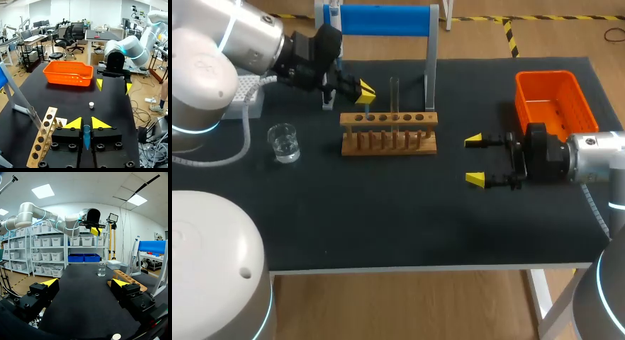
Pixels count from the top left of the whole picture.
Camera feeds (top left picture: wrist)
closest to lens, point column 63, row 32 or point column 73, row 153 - point column 73, row 153
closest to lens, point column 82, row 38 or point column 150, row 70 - point column 150, row 70
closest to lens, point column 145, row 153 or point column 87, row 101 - point column 87, row 101
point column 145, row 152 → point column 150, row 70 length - 221 centimetres
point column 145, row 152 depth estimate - 71 centimetres
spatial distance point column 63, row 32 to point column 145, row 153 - 416 centimetres
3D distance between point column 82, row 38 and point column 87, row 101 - 276 centimetres
